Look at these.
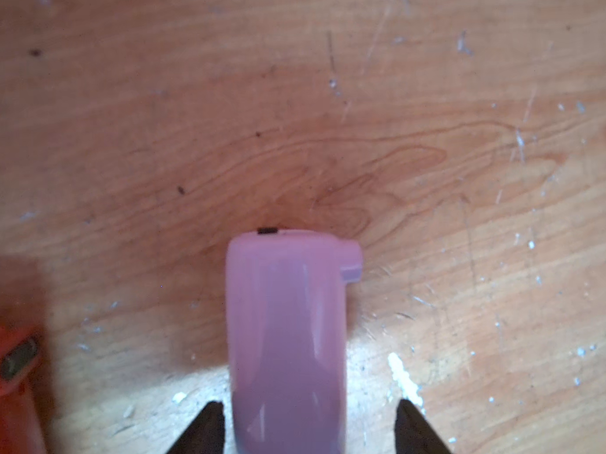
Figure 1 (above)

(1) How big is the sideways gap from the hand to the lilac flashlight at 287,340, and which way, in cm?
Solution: 0.5 centimetres to the left
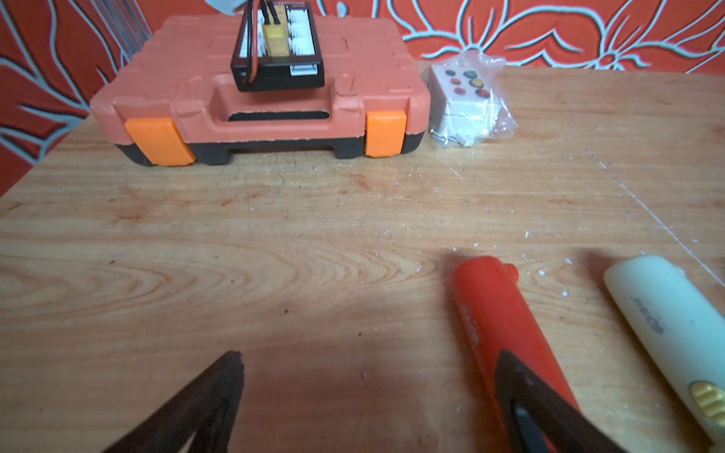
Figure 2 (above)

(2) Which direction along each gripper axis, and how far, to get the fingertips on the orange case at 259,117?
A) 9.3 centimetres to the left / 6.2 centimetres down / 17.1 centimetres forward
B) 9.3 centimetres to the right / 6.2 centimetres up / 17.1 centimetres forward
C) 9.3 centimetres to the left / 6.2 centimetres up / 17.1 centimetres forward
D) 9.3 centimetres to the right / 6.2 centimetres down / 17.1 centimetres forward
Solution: C) 9.3 centimetres to the left / 6.2 centimetres up / 17.1 centimetres forward
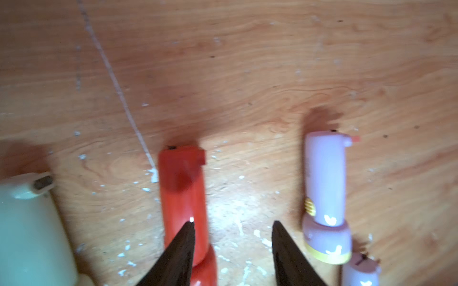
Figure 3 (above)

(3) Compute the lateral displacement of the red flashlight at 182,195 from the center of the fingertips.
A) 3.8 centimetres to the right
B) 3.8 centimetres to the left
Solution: B) 3.8 centimetres to the left
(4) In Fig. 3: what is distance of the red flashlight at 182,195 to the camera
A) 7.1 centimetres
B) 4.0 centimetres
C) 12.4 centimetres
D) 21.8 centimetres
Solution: C) 12.4 centimetres
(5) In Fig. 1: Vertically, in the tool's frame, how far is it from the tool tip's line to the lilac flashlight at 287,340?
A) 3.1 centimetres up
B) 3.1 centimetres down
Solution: A) 3.1 centimetres up
